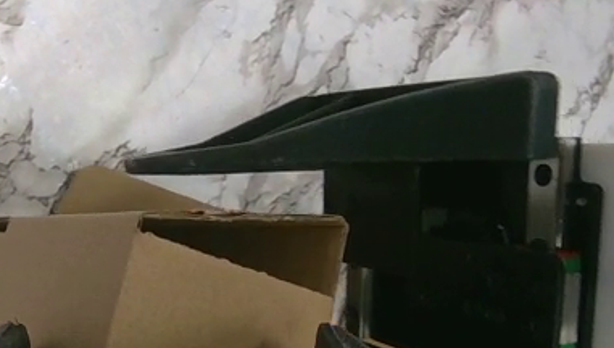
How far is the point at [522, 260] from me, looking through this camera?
I'd say 19.3 cm.
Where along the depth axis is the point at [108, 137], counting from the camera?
I'd say 32.9 cm.
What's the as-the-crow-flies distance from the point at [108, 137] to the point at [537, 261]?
approx 21.1 cm
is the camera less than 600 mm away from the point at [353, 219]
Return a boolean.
true
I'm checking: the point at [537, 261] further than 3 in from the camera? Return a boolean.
true
